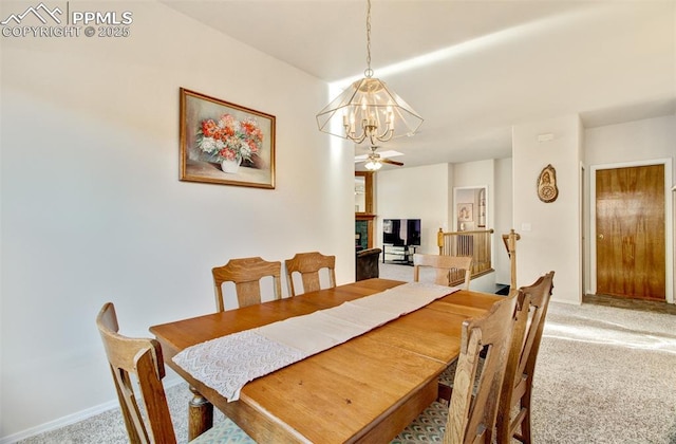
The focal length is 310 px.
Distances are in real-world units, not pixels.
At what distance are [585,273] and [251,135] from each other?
5559mm

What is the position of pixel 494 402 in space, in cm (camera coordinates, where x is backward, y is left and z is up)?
(-107, -54, -62)

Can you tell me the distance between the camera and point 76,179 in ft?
6.02

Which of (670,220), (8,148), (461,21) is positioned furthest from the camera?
(670,220)

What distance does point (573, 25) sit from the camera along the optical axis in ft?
7.89

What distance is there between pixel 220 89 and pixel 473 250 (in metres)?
5.72

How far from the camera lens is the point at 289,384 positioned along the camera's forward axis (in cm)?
90

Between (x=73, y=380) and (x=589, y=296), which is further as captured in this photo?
(x=589, y=296)

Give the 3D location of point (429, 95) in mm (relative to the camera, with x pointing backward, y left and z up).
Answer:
(-3750, -1108, 1531)

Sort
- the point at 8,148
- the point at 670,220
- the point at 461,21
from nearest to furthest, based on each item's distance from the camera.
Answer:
1. the point at 8,148
2. the point at 461,21
3. the point at 670,220

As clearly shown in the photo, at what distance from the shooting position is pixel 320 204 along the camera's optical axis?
3348 millimetres

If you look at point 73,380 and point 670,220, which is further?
point 670,220

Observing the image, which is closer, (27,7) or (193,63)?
(27,7)

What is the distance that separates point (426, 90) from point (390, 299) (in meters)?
2.77

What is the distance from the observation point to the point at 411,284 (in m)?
2.20

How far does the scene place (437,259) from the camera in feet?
7.91

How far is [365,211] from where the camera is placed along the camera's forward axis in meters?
9.30

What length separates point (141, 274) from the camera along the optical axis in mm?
2082

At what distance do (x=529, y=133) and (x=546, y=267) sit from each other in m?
2.03

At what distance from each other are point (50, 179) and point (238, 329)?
4.76 ft

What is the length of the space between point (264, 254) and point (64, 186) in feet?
4.77

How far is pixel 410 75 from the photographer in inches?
128

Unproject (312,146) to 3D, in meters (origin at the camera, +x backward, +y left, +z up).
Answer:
(-3.26, 0.27, 0.80)
